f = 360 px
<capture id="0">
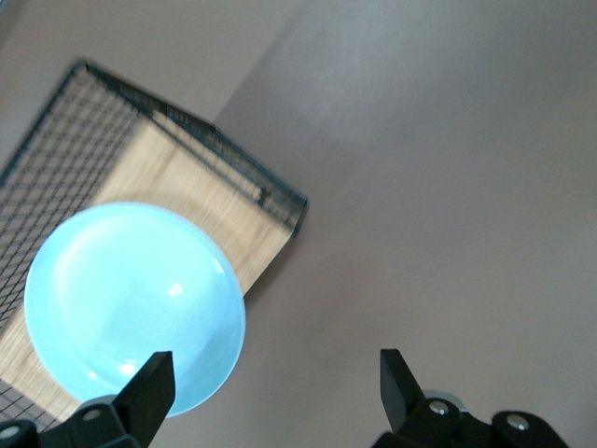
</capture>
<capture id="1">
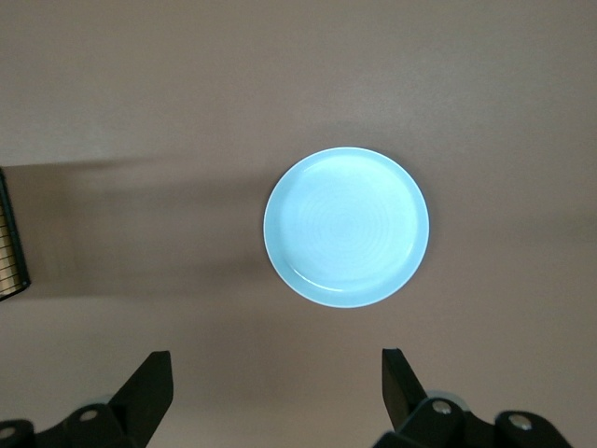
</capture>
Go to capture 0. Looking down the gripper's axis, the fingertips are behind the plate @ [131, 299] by 143mm.
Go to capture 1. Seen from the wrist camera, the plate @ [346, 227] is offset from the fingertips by 66mm right.
